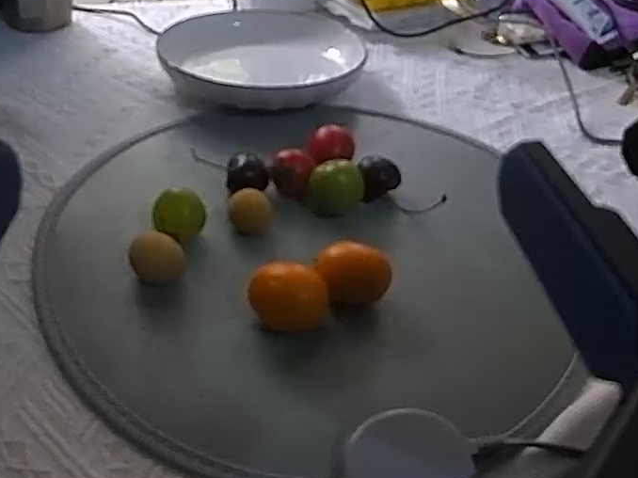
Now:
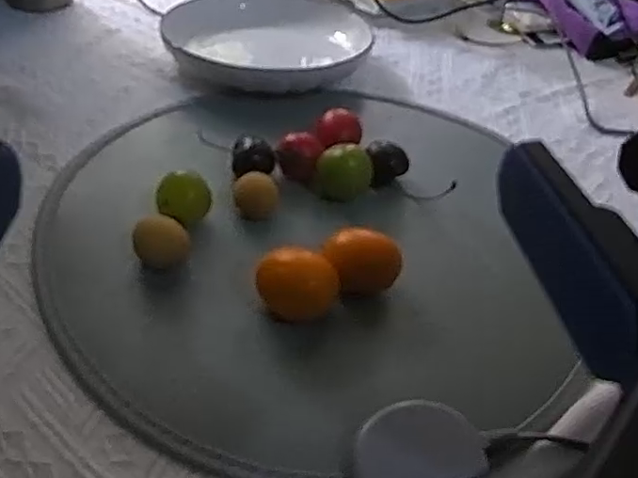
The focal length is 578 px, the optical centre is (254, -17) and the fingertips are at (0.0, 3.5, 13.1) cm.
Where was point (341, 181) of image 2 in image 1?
[332, 196]
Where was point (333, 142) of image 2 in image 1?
[325, 158]
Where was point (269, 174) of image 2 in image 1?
[263, 190]
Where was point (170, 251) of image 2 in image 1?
[166, 267]
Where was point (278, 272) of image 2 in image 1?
[270, 286]
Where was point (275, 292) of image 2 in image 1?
[267, 305]
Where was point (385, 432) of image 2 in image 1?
[374, 439]
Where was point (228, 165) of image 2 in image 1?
[222, 182]
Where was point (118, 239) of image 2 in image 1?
[115, 255]
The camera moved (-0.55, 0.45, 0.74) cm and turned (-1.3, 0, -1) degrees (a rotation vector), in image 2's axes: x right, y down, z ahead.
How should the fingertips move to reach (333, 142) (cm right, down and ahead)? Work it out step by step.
Same point in image 1: (325, 158)
Lens distortion: small
Without the rotation = (325, 158) rotated by (1.3, 0, 1) degrees = (322, 145)
Parallax in x = 322 - 333 = -11 px
Pixels from centre = 322 - 254 = 68 px
Depth = (focal length * move right - pixels from centre * move ahead) / parallax = (578 * (-0.55) - 68 * 0.74) / (-11) = (-317.9 - 50.32) / (-11) = -368.22 / (-11) = 33.5 cm
Right of the camera ≈ 4.8 cm
Down from the camera ≈ 9.6 cm
From the fingertips = (right, down, depth) - fingertips = (4.8, 9.6, 33.5) - (0.0, 3.5, 13.1) = (4.8, 6.1, 20.4) cm
Between the fingers? no
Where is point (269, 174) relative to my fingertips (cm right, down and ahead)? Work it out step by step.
Same point in image 1: (263, 190)
Lens distortion: small
Without the rotation = (263, 190) rotated by (1.3, 0, 1) degrees = (259, 175)
Parallax in x = 259 - 269 = -10 px
Pixels from centre = 259 - 254 = 5 px
Depth = (focal length * move right - pixels from centre * move ahead) / parallax = (578 * (-0.55) - 5 * 0.74) / (-10) = (-317.9 - 3.7) / (-10) = -321.6 / (-10) = 32.2 cm
Right of the camera ≈ 0.9 cm
Down from the camera ≈ 11.1 cm
From the fingertips = (right, down, depth) - fingertips = (0.9, 11.1, 32.2) - (0.0, 3.5, 13.1) = (0.9, 7.6, 19.1) cm
Between the fingers? no
